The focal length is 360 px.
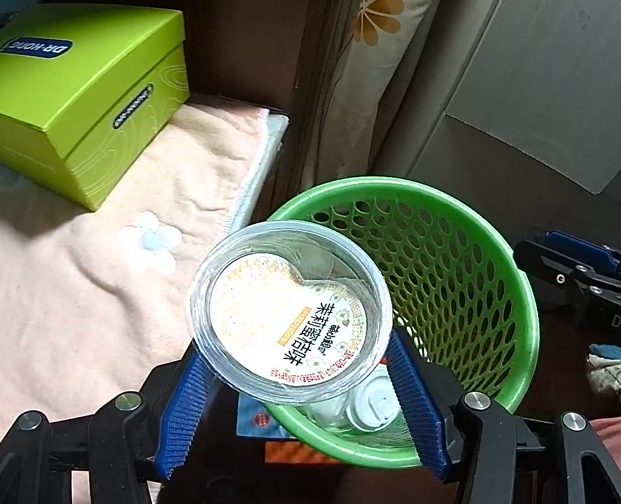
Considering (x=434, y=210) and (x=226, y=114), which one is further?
(x=434, y=210)

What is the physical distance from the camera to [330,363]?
110 millimetres

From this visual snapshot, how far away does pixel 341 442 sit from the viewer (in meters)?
0.21

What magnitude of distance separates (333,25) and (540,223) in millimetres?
618

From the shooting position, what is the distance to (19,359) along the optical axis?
0.500 feet

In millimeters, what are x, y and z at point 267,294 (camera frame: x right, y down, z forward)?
(-15, 15, 125)

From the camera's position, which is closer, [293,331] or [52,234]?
[293,331]

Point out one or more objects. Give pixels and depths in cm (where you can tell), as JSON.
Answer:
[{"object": "lime green box", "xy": [70, 95], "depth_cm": 15.2}, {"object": "pink blanket", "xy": [12, 313], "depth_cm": 16.5}, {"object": "clear plastic cup", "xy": [289, 310]}]

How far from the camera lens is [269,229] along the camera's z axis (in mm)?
130

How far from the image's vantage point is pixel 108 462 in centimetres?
5.3

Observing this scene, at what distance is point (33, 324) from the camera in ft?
0.55

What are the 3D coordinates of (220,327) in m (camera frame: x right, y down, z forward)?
(-0.030, 0.026, 0.116)

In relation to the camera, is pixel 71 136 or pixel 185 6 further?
pixel 185 6

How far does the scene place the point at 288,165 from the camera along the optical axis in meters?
0.38

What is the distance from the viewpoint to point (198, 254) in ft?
0.71

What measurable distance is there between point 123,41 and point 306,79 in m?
0.16

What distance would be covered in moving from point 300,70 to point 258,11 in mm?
65

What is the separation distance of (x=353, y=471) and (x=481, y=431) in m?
0.73
